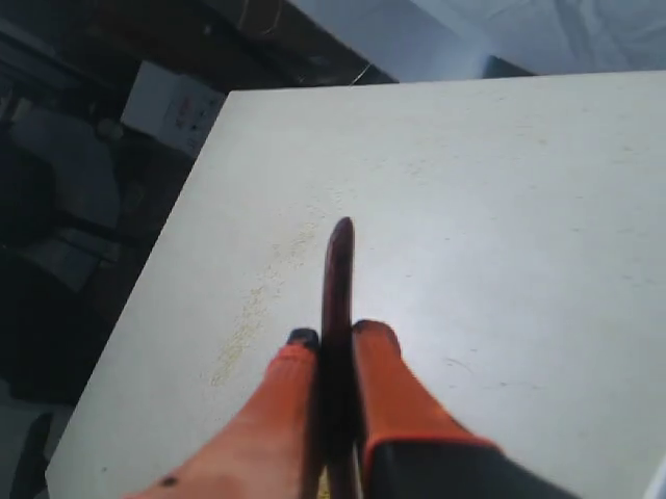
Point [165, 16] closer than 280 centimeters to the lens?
Yep
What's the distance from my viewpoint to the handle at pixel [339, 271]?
11.7 centimeters
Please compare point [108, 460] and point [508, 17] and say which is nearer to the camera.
Point [508, 17]
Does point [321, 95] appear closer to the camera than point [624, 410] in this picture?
Nope
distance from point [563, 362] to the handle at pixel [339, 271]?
23.8 centimeters
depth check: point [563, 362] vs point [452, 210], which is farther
Point [452, 210]
